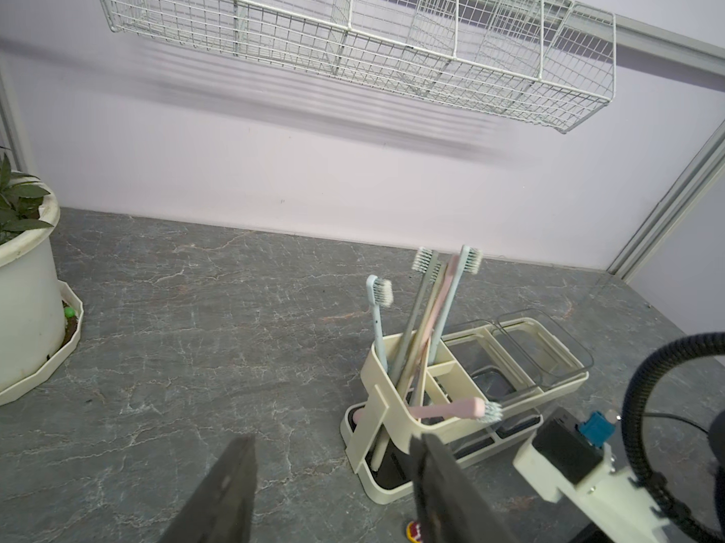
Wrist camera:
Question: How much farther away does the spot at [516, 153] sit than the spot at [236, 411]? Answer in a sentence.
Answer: Seen from the camera, the spot at [516, 153] lies further off than the spot at [236, 411] by about 320 millimeters.

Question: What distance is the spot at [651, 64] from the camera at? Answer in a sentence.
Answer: Judging by eye, the spot at [651, 64] is 607 millimeters from the camera.

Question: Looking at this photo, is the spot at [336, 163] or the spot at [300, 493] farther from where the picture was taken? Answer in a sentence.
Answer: In this photo, of the spot at [336, 163] and the spot at [300, 493], the more distant one is the spot at [336, 163].

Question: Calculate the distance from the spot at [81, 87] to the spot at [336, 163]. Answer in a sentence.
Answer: The real-world distance between the spot at [81, 87] and the spot at [336, 163] is approximately 379 millimeters.

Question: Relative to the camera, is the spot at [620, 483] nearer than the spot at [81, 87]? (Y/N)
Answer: Y

